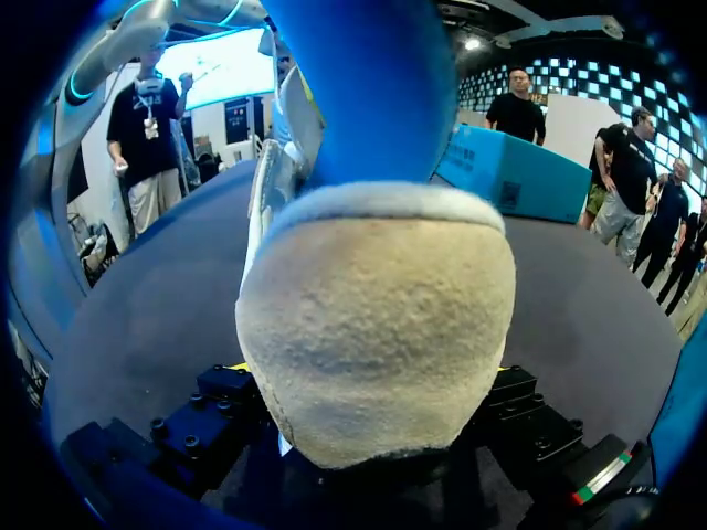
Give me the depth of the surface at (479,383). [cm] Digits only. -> 5.4
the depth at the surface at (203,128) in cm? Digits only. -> 267.0
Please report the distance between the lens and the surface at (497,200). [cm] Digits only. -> 33.7
